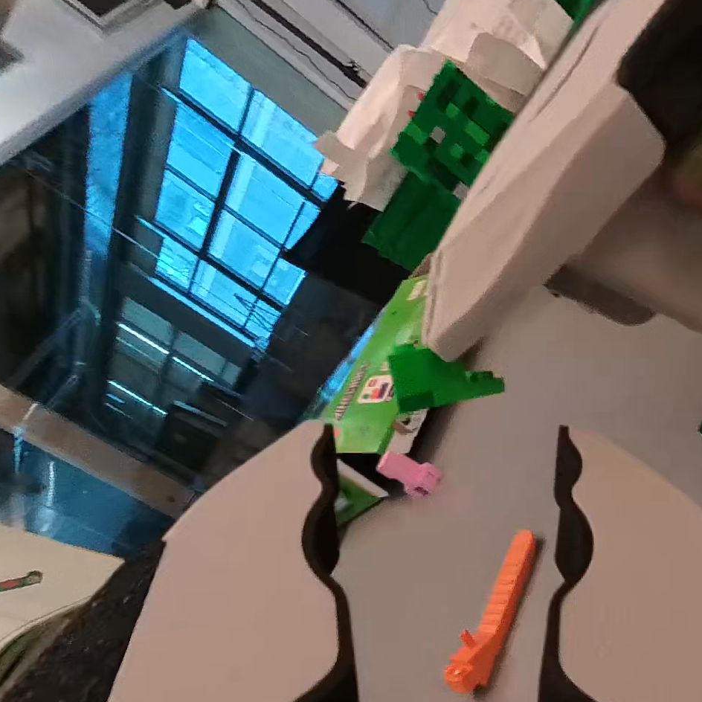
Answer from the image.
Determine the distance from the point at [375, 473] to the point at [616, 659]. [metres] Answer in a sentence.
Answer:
A straight line from the point at [375, 473] to the point at [616, 659] would be 0.44 m long.
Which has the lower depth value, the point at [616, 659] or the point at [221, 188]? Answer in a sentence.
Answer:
Between the point at [616, 659] and the point at [221, 188], the one closer to the camera is the point at [616, 659].
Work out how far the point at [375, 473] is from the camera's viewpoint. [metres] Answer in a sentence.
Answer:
The distance from the camera to the point at [375, 473] is 0.49 m.
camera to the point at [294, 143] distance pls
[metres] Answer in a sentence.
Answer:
The picture puts the point at [294, 143] at a depth of 5.09 m.
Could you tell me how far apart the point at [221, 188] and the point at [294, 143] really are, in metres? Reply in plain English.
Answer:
Straight-line distance, the point at [221, 188] to the point at [294, 143]: 0.75 m.
